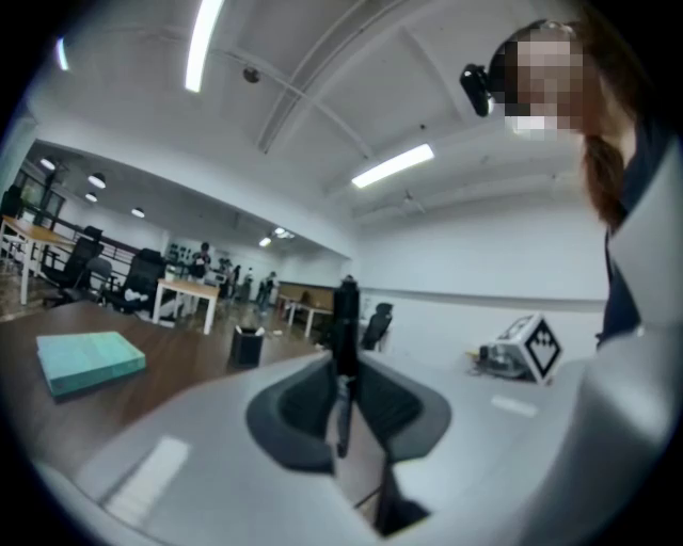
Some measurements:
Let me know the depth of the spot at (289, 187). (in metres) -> The depth is 2.808 m.
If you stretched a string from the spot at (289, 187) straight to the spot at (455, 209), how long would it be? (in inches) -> About 125.2 in apart.
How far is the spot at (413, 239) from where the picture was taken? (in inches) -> About 120.6 in from the camera.
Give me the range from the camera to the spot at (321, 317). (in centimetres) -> About 433.3 cm from the camera.
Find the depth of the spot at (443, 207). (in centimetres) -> The camera is 272.4 cm from the spot at (443, 207).
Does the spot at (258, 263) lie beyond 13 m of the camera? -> no
